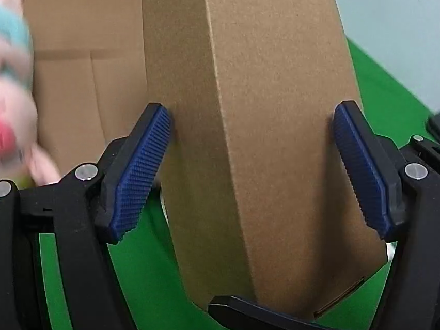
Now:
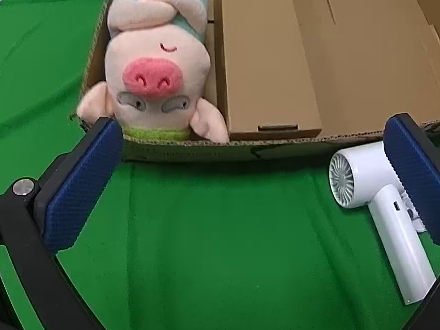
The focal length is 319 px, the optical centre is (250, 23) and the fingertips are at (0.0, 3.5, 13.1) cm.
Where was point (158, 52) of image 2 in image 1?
out of view
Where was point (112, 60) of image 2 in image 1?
out of view
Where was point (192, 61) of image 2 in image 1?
[20, 114]
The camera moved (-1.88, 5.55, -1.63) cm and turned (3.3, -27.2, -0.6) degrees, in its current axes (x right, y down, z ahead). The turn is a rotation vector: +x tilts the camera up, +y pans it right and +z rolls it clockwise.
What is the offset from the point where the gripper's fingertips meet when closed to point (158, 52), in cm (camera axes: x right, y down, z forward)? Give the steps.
In image 1: out of view, so can't triangulate
Depth by eye ~ 25.7 cm
Right of the camera ~ -7.7 cm
Down from the camera ~ 2.4 cm
Offset = (right, down, depth) - fingertips = (-7.7, 2.4, 25.7) - (0.0, 3.5, 13.1) = (-7.7, -1.1, 12.6) cm
Between the fingers? no
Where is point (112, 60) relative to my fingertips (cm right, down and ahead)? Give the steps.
In image 1: out of view, so can't triangulate
Depth by eye ~ 25.4 cm
Right of the camera ~ -11.8 cm
Down from the camera ~ 3.2 cm
Offset = (right, down, depth) - fingertips = (-11.8, 3.2, 25.4) - (0.0, 3.5, 13.1) = (-11.8, -0.3, 12.3) cm
Between the fingers? no
